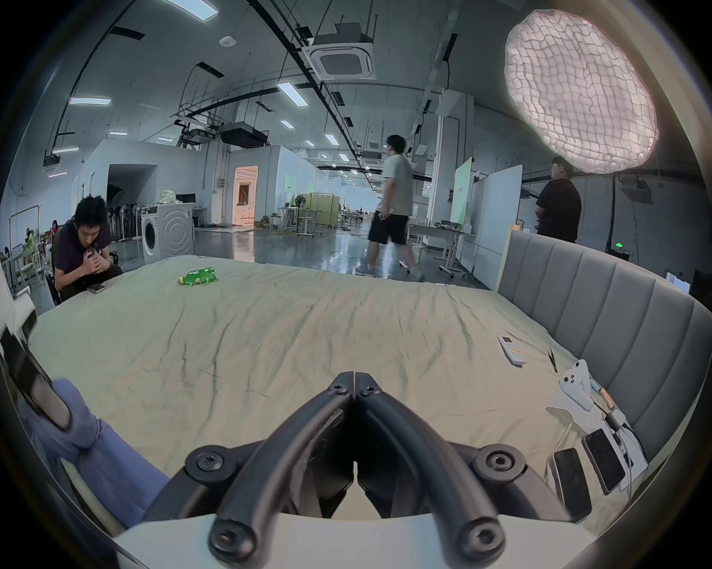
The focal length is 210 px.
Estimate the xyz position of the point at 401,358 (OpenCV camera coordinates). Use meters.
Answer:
(0.102, 0.166, 0.452)

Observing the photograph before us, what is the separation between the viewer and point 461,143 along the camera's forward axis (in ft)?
15.05

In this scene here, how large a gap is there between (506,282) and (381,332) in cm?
79.4

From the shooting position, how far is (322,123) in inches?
225.92

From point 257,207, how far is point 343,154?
11.883 ft

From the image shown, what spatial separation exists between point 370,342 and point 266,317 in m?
0.29

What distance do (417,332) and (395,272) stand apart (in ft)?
8.36

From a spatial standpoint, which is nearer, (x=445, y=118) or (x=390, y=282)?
(x=390, y=282)

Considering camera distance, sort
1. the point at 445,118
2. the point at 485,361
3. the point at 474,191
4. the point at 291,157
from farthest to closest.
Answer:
1. the point at 291,157
2. the point at 445,118
3. the point at 474,191
4. the point at 485,361

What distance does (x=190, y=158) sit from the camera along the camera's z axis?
189.38 inches

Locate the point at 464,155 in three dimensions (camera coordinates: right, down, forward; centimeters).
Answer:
(303.3, -365.2, 469.5)

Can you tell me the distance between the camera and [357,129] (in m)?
6.34

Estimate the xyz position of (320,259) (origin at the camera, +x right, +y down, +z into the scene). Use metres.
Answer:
(-0.590, -0.427, 3.466)

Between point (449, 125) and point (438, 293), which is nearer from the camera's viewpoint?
point (438, 293)

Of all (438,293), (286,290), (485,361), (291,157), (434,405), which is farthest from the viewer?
(291,157)

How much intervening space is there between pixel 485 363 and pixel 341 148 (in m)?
8.21

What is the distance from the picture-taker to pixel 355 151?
22.225ft

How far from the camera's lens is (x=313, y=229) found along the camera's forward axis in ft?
19.01

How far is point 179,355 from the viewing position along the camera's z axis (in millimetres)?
331

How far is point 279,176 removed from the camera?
6.22 m

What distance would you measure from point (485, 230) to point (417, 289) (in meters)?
2.79

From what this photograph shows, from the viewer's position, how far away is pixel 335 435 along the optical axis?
0.234ft

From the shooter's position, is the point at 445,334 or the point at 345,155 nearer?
the point at 445,334
